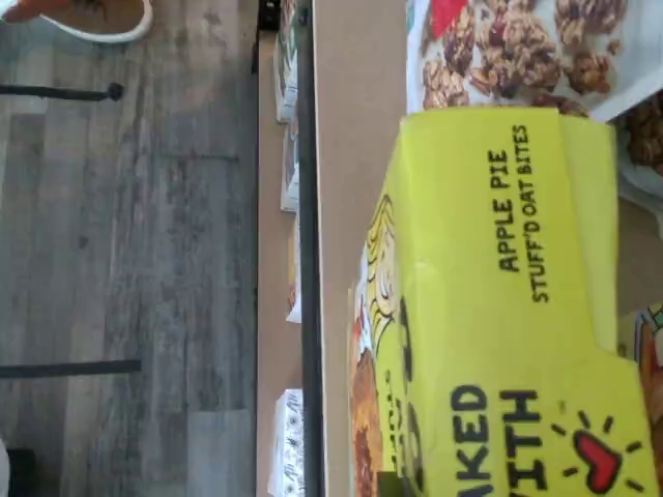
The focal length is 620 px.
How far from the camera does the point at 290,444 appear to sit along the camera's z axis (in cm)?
71.1

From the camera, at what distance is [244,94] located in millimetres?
1139

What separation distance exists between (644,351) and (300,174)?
0.19 meters

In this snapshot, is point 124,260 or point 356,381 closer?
point 356,381

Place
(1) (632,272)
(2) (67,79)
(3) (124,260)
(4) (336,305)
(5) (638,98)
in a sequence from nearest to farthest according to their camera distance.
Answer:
1. (5) (638,98)
2. (4) (336,305)
3. (1) (632,272)
4. (3) (124,260)
5. (2) (67,79)

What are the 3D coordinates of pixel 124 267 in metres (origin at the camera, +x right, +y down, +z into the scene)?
(-0.345, 0.012, 1.004)

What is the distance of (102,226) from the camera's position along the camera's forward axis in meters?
1.02

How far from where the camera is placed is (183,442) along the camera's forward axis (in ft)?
3.08

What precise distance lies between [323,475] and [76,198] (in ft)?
2.93

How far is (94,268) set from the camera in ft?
3.27

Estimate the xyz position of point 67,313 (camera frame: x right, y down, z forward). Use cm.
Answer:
(-41.9, 8.2, 96.8)

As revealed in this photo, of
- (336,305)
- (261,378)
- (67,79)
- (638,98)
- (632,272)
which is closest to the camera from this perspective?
(638,98)

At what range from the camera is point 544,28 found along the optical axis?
21.9 centimetres

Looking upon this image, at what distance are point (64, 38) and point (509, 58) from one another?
108.6 centimetres

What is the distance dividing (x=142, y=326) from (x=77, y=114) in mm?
391

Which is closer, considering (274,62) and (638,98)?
(638,98)

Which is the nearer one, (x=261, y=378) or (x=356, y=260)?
(x=356, y=260)

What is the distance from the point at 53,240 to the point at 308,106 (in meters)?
0.80

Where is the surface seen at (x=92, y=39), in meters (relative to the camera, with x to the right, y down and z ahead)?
(-0.432, -0.384, 1.099)

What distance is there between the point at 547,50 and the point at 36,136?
1.02 metres

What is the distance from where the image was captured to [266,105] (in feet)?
3.47

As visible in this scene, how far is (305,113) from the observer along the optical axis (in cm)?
34.4

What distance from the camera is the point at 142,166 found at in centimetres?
106.2
